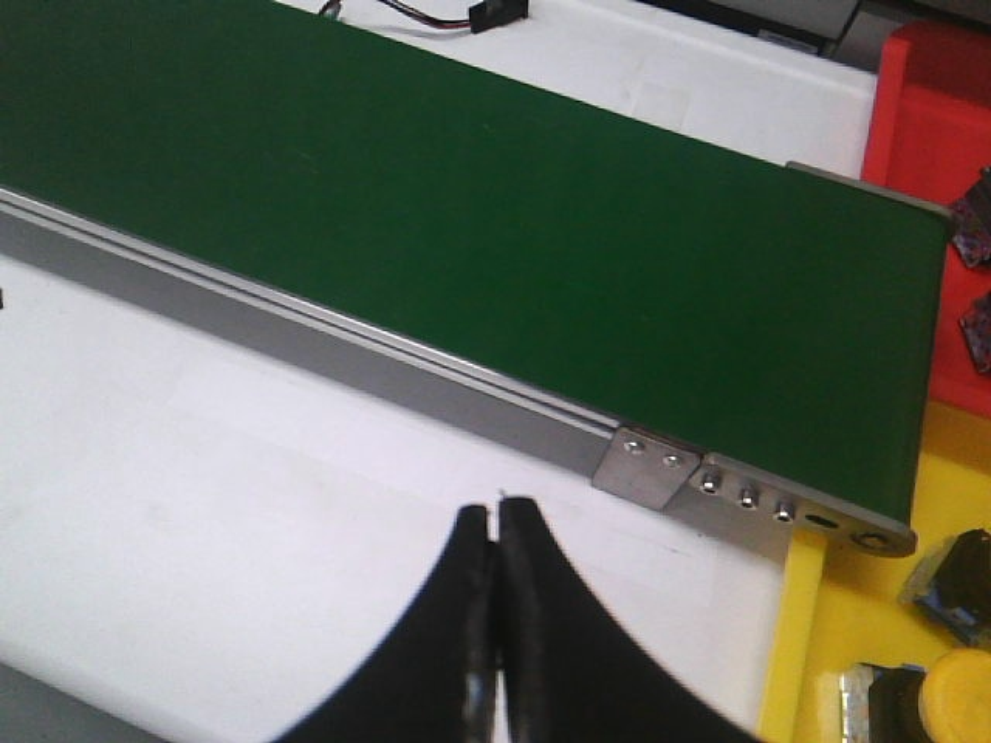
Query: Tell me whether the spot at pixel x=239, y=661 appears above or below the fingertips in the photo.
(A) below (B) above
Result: A
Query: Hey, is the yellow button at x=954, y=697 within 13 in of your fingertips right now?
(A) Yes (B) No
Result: A
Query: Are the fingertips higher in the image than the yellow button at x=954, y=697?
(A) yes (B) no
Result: A
